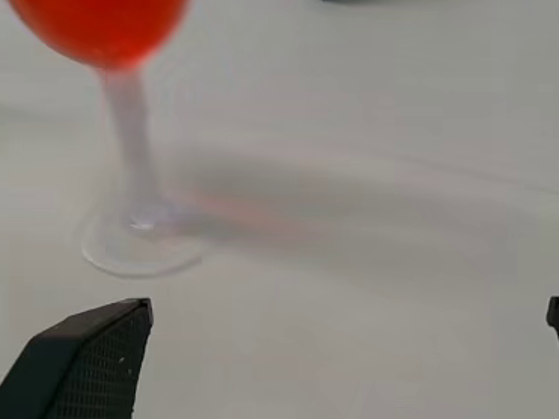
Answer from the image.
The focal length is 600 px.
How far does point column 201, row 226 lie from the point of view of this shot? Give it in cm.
32.5
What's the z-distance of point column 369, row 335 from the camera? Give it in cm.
25.9
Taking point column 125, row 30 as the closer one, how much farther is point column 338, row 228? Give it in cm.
8.3
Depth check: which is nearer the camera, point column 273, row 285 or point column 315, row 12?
point column 273, row 285
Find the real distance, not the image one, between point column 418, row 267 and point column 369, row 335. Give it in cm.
5.3
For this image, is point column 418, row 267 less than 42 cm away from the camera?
Yes.
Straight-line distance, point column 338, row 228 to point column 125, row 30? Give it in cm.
14.7
